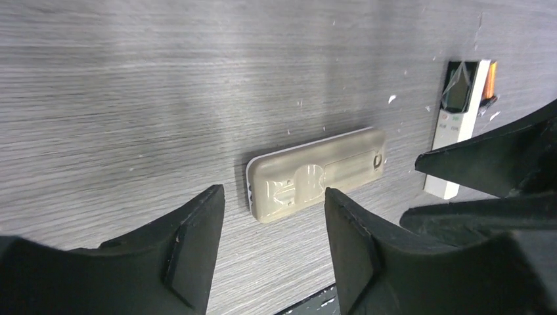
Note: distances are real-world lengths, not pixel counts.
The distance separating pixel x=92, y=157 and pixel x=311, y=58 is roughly 15.1cm.
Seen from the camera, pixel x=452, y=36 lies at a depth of 28.6cm.
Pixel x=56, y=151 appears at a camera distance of 14.0cm.
